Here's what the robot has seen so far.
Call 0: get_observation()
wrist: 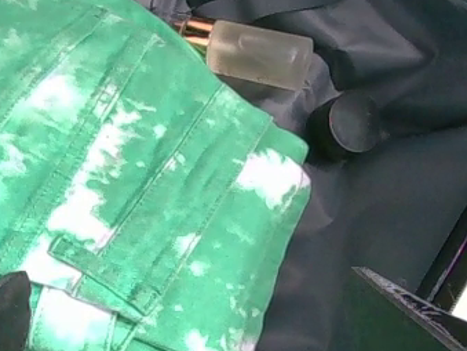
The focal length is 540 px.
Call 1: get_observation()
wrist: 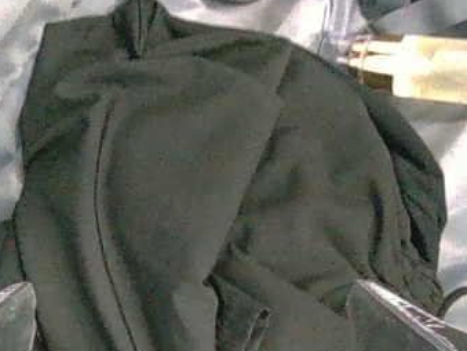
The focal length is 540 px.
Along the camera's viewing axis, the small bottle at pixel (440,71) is 34.0 cm out.
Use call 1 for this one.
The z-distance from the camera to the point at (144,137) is 31.2 cm.
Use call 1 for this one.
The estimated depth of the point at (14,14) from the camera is 31.5 cm.
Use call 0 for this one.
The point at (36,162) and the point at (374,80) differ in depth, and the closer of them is the point at (36,162).
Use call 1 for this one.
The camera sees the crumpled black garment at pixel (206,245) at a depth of 27.6 cm.
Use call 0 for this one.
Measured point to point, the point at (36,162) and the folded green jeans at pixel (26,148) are 0.9 cm apart.
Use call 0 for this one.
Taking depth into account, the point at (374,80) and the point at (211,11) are 13.3 cm apart.
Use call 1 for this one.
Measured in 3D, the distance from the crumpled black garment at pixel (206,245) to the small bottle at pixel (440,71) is 18.2 cm.
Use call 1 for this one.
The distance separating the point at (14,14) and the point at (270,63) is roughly 15.4 cm.
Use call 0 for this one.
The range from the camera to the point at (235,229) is 32.1 cm.
